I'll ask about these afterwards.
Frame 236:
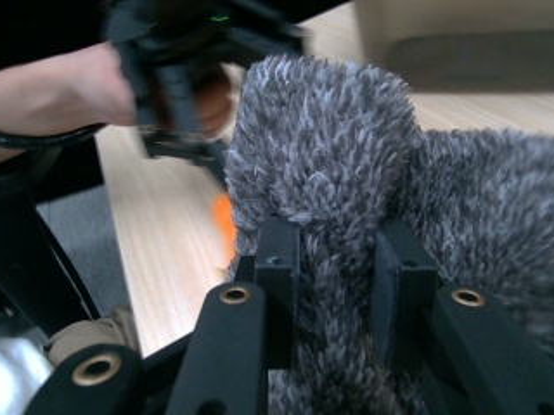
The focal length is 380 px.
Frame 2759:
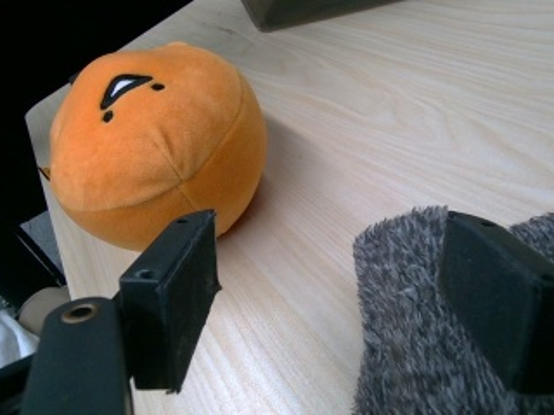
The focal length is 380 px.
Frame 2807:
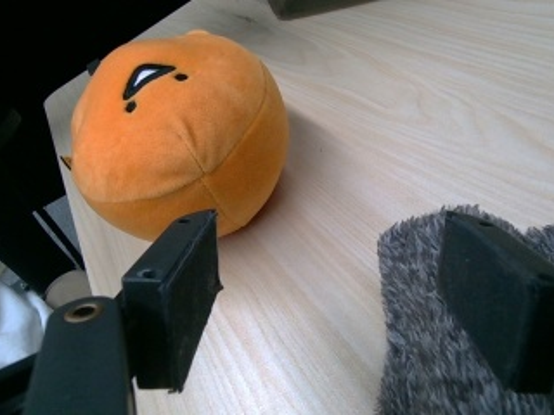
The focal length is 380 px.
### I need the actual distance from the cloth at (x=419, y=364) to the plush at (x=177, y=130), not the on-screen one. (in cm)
approximately 13.3 cm

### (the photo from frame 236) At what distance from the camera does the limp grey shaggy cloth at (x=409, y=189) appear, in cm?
approximately 9.5 cm

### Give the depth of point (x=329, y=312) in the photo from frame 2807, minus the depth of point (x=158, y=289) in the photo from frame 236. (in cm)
-8.8 cm

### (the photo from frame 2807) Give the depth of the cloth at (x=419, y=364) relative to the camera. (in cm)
approximately 12.4 cm

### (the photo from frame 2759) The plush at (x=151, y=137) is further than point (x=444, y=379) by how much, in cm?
approximately 6.1 cm

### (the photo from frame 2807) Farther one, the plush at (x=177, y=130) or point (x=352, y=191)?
point (x=352, y=191)

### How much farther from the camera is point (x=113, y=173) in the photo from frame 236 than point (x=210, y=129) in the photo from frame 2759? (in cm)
20.9 cm

